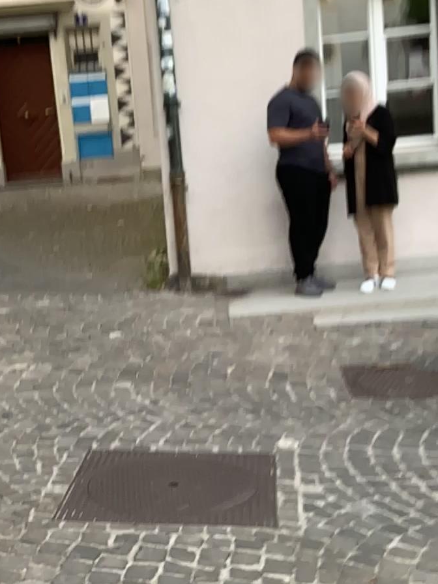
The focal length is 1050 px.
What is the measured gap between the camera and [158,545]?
3.53 metres

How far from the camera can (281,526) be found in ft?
12.2

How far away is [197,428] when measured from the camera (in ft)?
15.6

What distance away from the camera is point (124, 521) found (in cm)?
373
